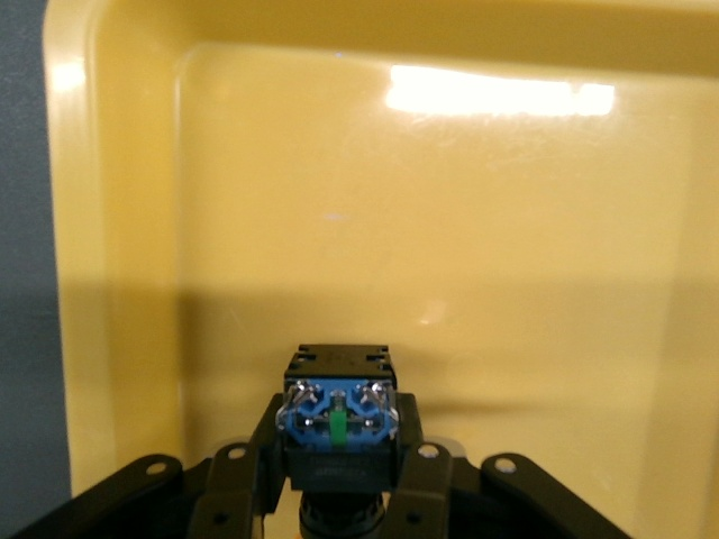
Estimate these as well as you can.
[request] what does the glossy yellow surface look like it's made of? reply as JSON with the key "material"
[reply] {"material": "plastic"}
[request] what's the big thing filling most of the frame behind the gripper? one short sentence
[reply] It's a shiny yellow tray with raised sides.
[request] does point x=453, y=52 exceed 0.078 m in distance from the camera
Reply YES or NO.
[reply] YES
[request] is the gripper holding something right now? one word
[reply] Yes
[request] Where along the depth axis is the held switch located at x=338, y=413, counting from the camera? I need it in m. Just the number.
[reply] 0.127
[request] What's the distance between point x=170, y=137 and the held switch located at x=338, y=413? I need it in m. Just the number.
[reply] 0.105
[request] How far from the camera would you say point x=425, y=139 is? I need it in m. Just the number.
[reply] 0.155
